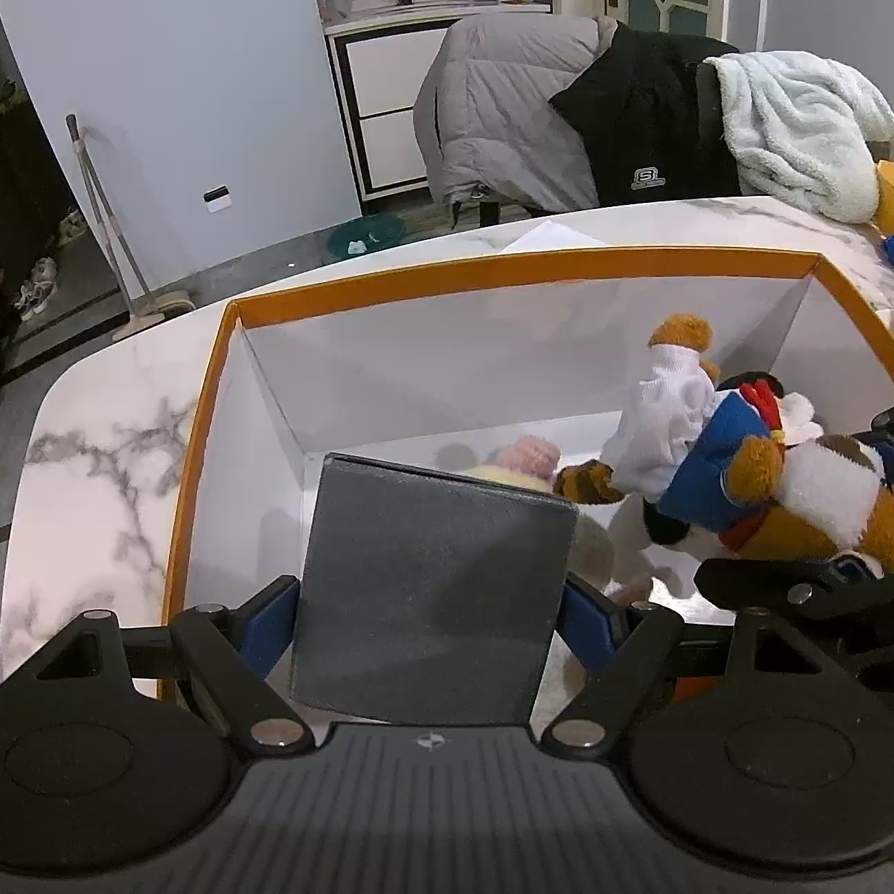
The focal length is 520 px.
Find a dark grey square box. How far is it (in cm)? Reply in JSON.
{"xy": [431, 591], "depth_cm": 12.6}
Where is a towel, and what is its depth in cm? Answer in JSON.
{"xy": [802, 116], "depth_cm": 38.5}
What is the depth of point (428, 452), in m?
0.282
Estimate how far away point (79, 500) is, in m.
0.296
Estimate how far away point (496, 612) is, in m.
0.125
